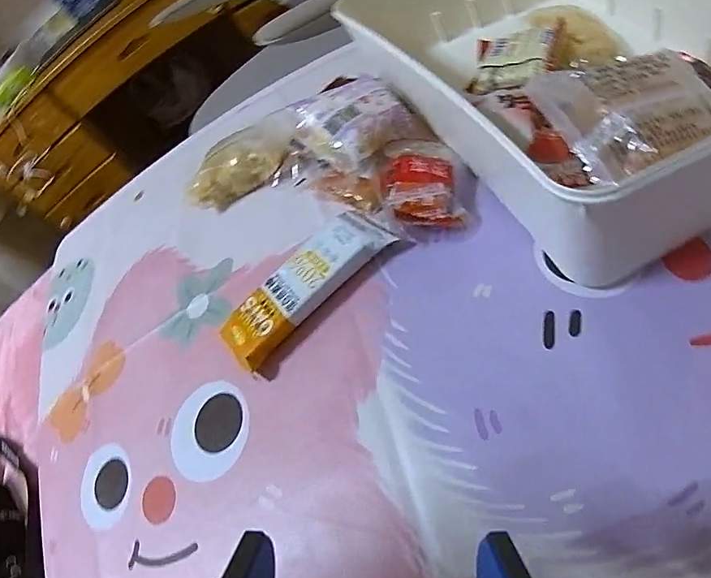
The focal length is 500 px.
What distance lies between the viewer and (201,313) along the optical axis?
0.37 meters

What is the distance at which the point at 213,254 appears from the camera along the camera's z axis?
39.9 centimetres

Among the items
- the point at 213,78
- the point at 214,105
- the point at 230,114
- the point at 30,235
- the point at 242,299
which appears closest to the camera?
the point at 242,299

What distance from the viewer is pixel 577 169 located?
0.25 meters

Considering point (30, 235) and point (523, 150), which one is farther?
point (30, 235)

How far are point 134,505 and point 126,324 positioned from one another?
0.543 feet

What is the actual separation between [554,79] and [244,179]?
0.832ft

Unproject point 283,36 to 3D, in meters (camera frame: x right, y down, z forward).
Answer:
(-0.087, -0.315, 0.550)

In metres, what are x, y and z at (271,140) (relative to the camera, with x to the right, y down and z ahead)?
(-0.069, -0.126, 0.400)

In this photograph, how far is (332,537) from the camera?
0.24 m

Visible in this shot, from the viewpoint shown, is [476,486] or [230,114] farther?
[230,114]

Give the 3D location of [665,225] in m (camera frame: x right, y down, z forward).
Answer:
(0.151, -0.041, 0.213)

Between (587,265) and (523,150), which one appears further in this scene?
(523,150)

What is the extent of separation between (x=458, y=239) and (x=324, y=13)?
1.378 ft

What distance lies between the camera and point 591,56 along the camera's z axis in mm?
321

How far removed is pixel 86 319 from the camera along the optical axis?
1.462ft

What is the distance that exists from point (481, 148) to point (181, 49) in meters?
1.59

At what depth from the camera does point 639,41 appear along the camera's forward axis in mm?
348

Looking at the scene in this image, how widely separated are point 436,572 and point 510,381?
105mm

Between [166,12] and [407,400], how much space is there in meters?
1.04

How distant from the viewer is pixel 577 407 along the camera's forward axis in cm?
22.3

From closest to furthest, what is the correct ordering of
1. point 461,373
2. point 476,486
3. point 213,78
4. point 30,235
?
1. point 476,486
2. point 461,373
3. point 30,235
4. point 213,78

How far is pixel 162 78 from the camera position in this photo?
1523 mm
